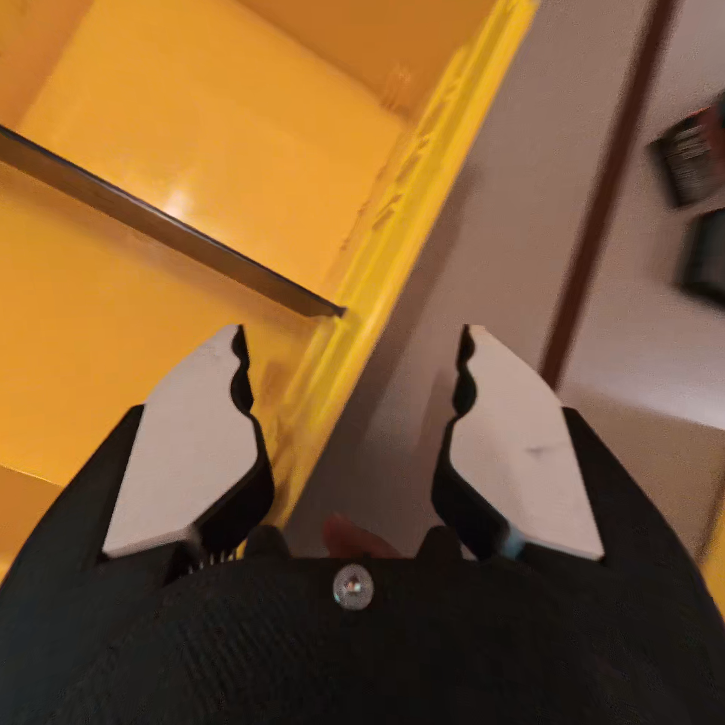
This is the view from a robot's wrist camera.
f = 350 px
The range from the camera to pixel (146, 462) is 7.2 cm.
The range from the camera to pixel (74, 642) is 4.9 cm.
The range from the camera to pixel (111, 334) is 17.0 cm.
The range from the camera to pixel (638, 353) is 25.7 cm.
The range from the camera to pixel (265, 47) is 17.6 cm.
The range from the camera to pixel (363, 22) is 15.7 cm.
